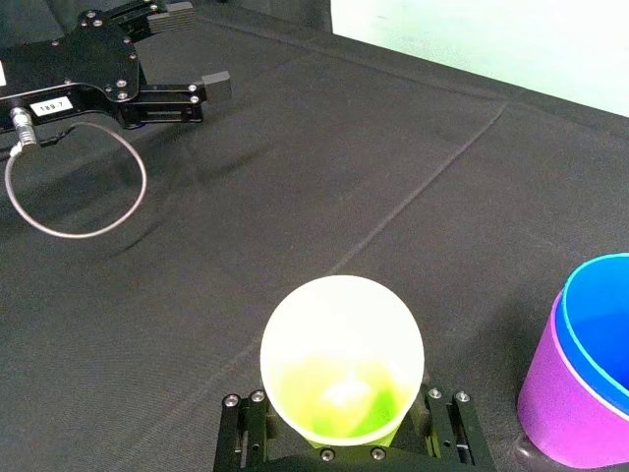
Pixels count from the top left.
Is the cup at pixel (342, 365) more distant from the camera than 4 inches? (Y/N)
Y
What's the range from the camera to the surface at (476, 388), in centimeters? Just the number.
21.0
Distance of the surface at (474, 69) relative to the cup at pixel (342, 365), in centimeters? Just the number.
70.4
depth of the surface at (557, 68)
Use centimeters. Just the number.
60.7
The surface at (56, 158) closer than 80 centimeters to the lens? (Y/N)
Y
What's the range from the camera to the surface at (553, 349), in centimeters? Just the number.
14.0
